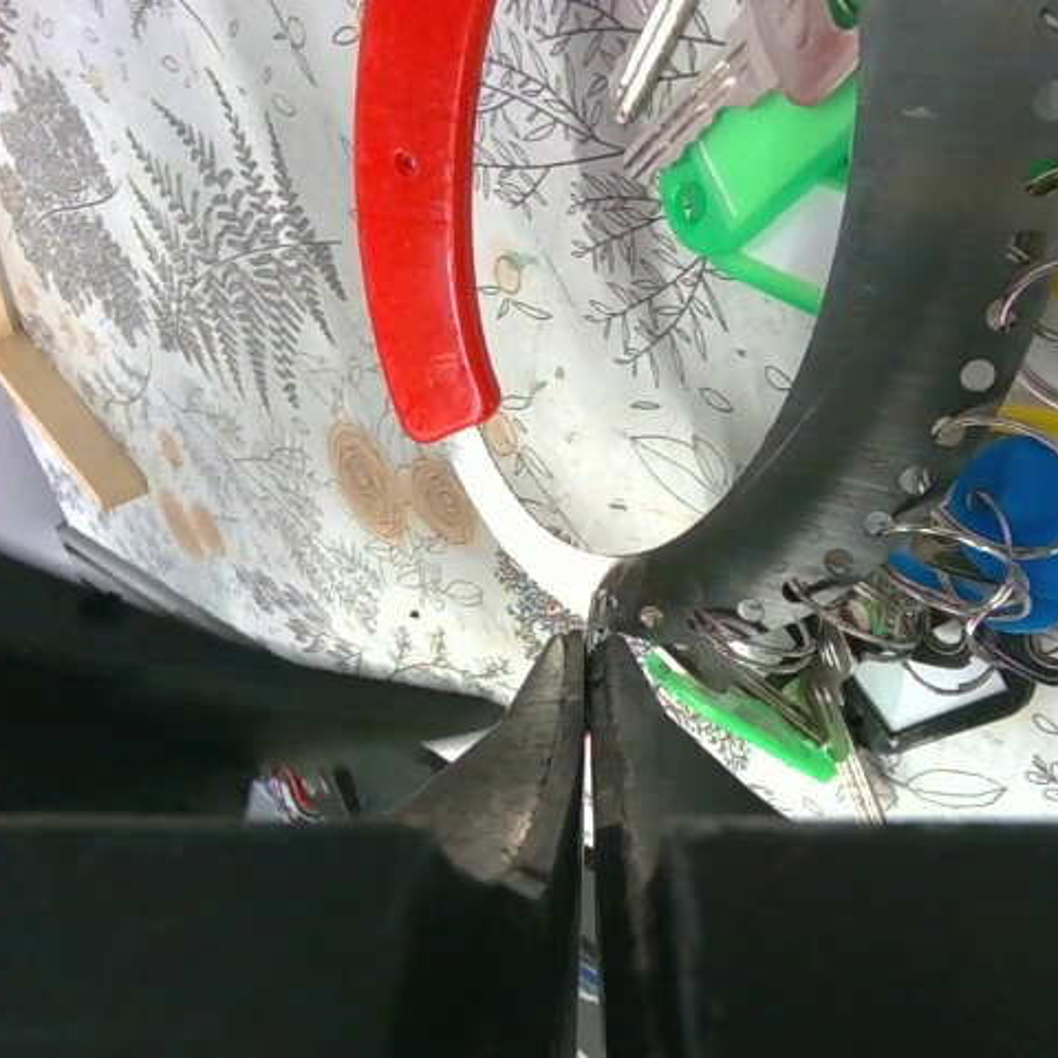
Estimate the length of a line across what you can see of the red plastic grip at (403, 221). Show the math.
True size ≈ 1.6 cm
Edges: (358, 222), (470, 220)
Size in pixels = √((470 - 358)² + (222 - 220)²) = 112 px
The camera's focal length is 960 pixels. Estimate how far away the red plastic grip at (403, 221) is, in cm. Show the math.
Depth = focal length · true size / size in pixels = 960 · 1.6 / 112 = 13.7 cm
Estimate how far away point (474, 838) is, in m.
0.074
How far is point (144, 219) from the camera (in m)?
0.329
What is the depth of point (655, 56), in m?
0.144
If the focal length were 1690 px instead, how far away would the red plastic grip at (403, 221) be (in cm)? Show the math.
Depth = focal length · true size / size in pixels = 1690 · 1.6 / 112 = 24.1 cm
